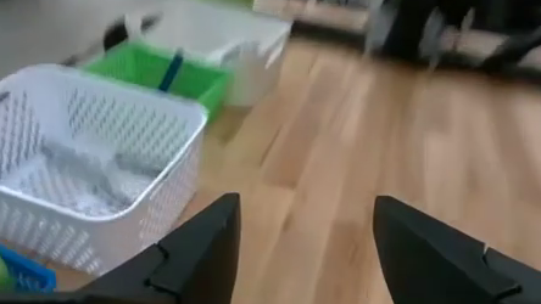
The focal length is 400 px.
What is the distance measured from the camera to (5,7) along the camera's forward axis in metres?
2.842

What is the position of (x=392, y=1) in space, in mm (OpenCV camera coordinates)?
(194, -238, 620)

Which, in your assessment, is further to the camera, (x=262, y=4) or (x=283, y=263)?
(x=262, y=4)

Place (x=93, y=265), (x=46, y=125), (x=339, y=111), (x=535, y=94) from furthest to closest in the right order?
(x=535, y=94), (x=339, y=111), (x=46, y=125), (x=93, y=265)

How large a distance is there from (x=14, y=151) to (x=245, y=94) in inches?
10.11

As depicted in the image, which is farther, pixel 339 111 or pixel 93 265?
pixel 339 111

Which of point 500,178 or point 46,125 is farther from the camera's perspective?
point 500,178

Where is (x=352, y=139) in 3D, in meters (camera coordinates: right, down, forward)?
(0.100, -0.016, 0.483)

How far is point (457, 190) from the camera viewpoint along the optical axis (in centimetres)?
42.4

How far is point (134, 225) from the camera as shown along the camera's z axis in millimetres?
275

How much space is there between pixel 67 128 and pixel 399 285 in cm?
40.9

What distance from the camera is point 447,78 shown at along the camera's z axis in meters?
0.635

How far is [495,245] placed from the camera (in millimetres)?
369

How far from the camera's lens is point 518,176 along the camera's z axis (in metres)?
0.452

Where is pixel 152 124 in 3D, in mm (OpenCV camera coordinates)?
(-110, -26, 370)

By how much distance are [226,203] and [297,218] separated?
0.933ft

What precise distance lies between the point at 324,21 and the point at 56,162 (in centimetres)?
53.2

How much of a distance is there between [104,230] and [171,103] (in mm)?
138

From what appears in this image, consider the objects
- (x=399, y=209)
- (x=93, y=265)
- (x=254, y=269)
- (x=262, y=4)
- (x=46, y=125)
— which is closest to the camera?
(x=399, y=209)

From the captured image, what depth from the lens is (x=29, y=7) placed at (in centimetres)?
286.2

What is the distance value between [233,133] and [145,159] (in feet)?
0.372

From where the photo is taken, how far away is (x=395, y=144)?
18.94 inches

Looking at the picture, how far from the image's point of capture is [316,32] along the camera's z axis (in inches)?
28.21
